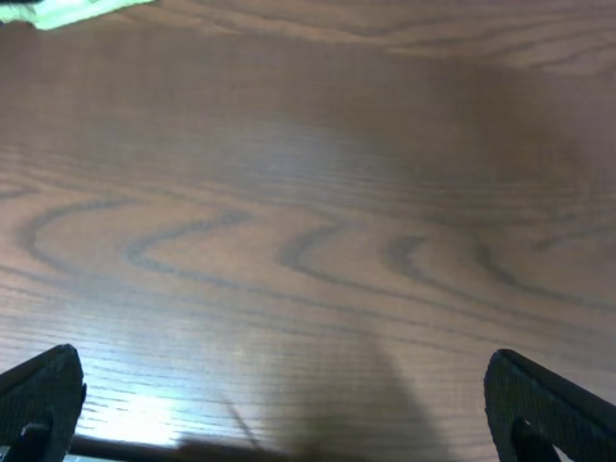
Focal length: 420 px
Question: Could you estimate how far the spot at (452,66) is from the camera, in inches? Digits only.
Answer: 16.3

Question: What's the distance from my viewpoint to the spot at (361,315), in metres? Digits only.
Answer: 0.363

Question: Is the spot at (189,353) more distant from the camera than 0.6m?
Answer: nope

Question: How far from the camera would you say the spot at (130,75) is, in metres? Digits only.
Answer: 0.385

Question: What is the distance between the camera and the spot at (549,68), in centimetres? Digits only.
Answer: 42.1

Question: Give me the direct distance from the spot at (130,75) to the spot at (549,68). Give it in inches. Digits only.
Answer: 16.0

